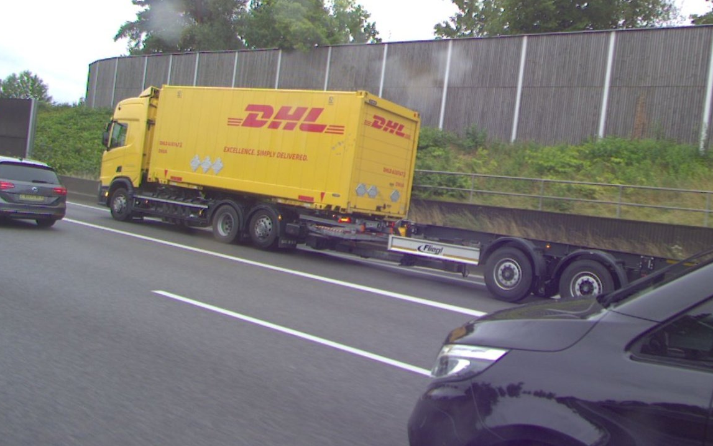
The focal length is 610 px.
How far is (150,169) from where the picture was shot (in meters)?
18.8

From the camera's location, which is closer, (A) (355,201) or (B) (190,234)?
(A) (355,201)

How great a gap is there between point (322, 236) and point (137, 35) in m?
44.8

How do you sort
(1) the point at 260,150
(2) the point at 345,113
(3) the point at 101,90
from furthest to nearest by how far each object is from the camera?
(3) the point at 101,90 → (1) the point at 260,150 → (2) the point at 345,113

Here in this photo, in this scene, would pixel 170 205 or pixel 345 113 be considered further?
pixel 170 205

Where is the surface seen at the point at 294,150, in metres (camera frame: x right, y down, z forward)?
(-1.46, -1.70, 15.32)

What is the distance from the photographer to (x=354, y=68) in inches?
1305

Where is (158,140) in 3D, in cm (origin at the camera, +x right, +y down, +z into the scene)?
(-562, -229, 1866)

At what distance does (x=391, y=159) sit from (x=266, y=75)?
2557 cm

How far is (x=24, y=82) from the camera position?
256ft

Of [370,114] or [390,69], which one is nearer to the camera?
[370,114]

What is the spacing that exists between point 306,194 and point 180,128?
16.9ft

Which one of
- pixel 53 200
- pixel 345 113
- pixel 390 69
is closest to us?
pixel 53 200

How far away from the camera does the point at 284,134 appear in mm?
15573

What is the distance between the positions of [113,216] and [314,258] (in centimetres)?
890

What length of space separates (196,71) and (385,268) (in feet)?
102

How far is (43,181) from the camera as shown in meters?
13.1

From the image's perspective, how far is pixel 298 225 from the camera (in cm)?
1535

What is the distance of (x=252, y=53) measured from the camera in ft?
127

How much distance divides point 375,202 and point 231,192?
19.0 ft

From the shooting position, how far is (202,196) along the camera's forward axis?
19.5 metres

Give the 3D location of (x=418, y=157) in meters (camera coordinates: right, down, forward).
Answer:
(1.51, -1.52, 14.82)

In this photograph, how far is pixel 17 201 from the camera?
42.3 ft
